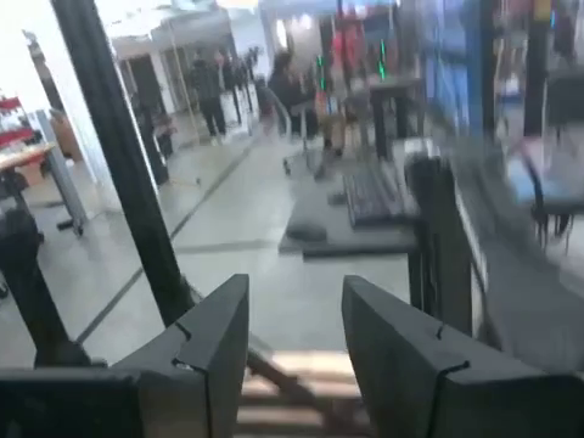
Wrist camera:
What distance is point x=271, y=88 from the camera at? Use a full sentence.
The z-distance from the camera to point x=271, y=88 is 479 centimeters.
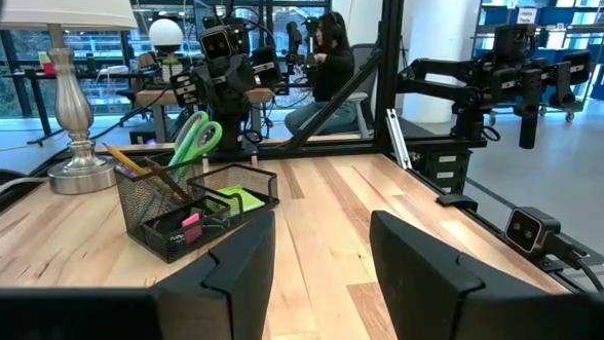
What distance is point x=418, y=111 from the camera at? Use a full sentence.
The z-distance from the camera to point x=418, y=111 is 387 centimeters.
